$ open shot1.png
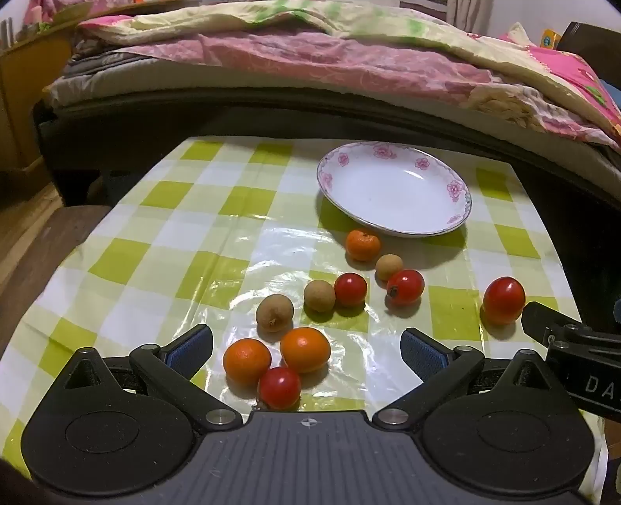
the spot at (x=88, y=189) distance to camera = 748 mm
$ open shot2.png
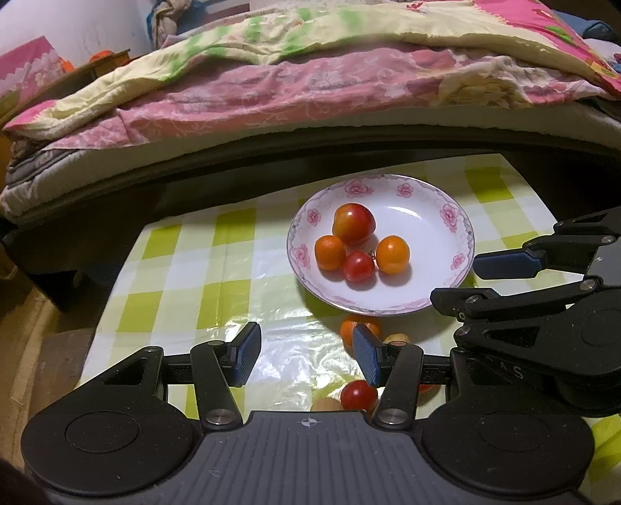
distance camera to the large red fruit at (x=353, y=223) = 277 mm
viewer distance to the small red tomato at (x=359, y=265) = 258 mm
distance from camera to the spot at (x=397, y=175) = 322 mm
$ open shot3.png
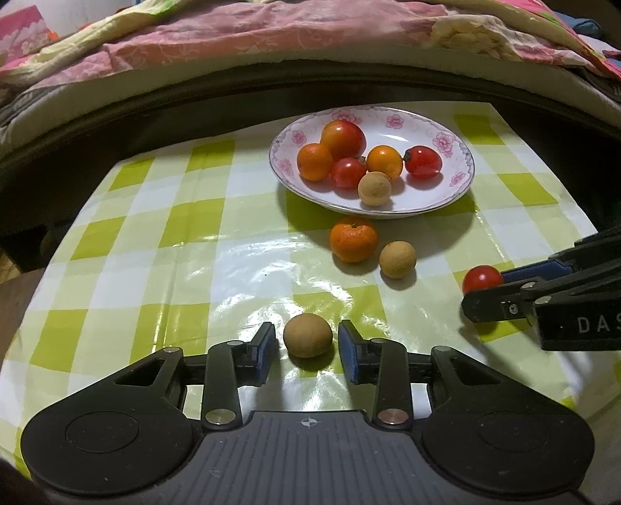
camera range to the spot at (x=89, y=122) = 315 mm
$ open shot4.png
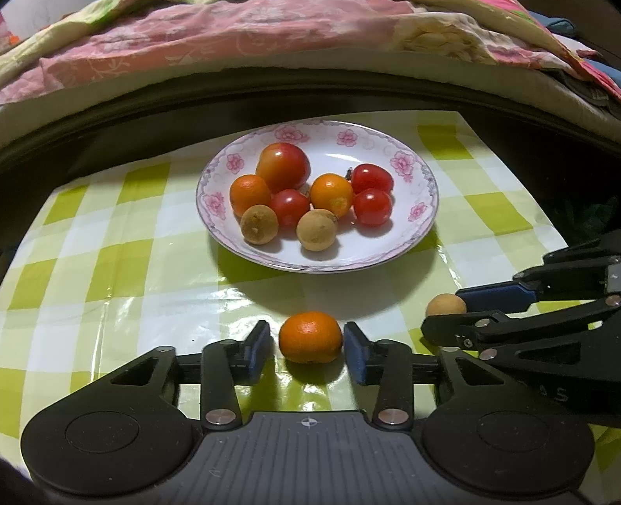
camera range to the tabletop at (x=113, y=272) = 191 mm
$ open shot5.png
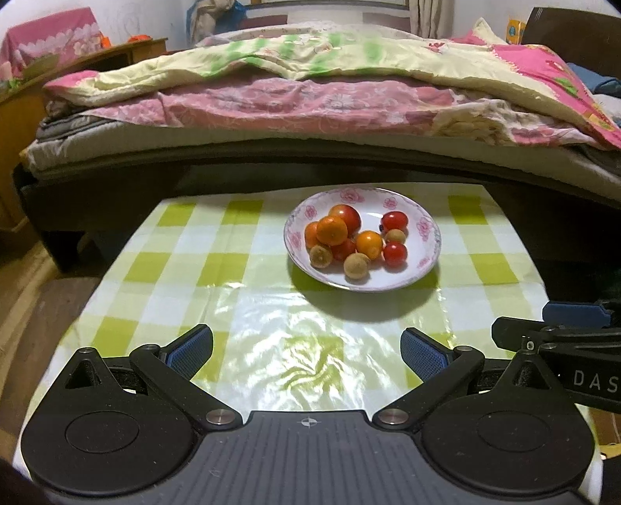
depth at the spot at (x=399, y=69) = 356 mm
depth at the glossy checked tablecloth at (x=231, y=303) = 302 mm
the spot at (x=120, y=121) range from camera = 403 mm
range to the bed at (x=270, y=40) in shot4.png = 215 mm
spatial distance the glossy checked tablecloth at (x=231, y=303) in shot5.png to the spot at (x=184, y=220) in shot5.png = 184 mm
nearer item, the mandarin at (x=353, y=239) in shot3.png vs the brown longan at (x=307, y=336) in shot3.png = the brown longan
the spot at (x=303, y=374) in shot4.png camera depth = 152 mm
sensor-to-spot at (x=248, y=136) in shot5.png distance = 404 mm
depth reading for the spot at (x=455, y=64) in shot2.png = 276 mm
